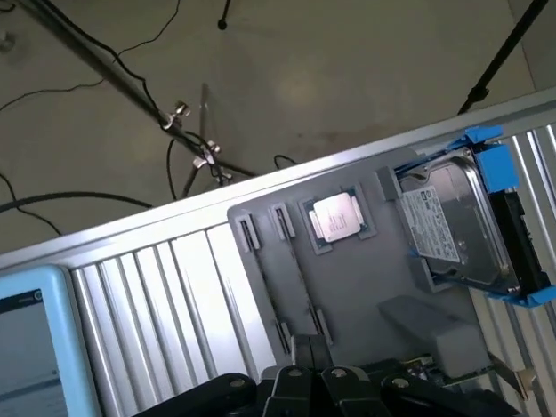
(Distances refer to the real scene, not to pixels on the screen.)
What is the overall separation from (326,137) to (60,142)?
943mm

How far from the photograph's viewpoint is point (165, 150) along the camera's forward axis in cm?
122.8

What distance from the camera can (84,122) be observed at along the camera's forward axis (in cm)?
123.8

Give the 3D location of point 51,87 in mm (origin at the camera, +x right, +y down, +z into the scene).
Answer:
(-813, -434, 1251)

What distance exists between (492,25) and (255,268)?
1435mm

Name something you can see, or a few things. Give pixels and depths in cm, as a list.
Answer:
- grey parts tray (369, 272): 35.8 cm
- hard drive (445, 222): 26.6 cm
- loose processor (334, 217): 34.8 cm

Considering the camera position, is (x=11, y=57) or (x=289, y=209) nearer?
(x=289, y=209)

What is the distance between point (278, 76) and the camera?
125.6 centimetres

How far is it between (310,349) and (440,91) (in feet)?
4.434

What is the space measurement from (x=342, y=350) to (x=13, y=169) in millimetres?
1353

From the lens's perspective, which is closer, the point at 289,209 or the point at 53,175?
the point at 289,209

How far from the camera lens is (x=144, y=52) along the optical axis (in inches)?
49.29

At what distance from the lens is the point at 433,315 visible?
0.885 ft

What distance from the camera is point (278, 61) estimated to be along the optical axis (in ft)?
4.135

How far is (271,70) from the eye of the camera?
1257 mm

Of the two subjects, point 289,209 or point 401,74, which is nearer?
point 289,209

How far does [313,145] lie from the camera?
123.8 cm

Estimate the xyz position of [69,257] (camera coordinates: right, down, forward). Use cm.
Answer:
(-21.7, 5.1, 36.2)
